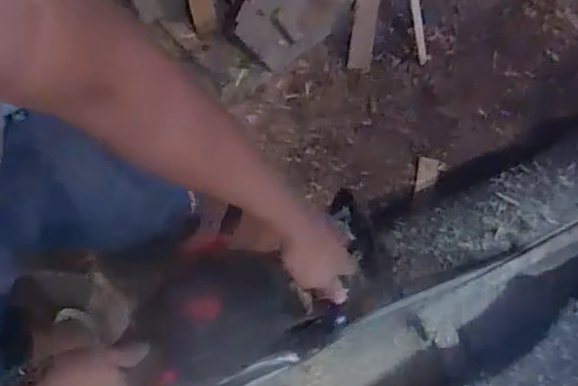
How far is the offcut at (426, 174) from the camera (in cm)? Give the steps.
Endpoints: (422, 156), (422, 190)
Physical span ≈ 8.1 cm
Span in pixels = 190 − 156 = 34 px
Focal length ≈ 530 px
Distance = focal length × physical span ÷ span in pixels = 530 × 8.1 ÷ 34 = 126.3 cm
